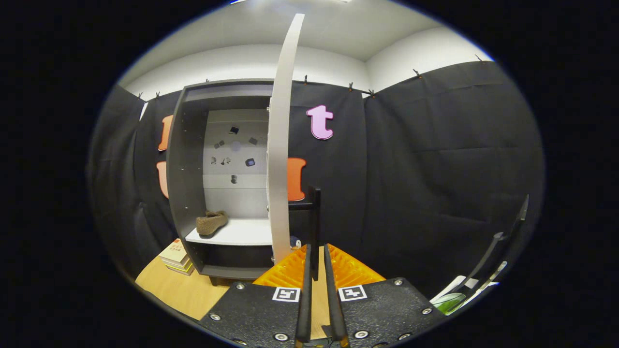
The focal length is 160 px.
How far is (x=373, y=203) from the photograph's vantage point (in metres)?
1.07

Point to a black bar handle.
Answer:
(315,217)

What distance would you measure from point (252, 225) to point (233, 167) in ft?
1.02

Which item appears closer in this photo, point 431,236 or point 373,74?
point 431,236

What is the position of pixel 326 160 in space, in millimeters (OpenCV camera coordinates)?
(79, -151, 1049)

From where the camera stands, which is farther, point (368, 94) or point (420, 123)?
point (368, 94)

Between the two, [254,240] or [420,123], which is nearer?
[254,240]

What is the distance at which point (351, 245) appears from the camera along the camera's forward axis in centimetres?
111.0

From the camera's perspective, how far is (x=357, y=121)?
107.1 centimetres

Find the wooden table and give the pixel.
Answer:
(178, 287)

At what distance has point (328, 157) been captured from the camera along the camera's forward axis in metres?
1.05

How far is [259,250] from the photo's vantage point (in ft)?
2.20

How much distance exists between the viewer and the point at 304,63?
4.147 feet

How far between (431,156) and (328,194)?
71.0 cm

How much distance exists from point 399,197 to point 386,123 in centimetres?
58.9

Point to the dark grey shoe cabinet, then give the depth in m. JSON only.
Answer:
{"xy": [183, 159], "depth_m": 0.421}

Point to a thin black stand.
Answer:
(503, 242)

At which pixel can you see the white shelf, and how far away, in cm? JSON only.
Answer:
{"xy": [242, 234], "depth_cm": 50.4}

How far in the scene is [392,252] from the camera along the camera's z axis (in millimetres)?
875

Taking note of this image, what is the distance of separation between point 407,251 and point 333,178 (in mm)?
751

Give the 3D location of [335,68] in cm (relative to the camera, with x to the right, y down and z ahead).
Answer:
(24.6, -146.9, 137.0)

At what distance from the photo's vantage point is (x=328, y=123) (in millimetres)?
1041
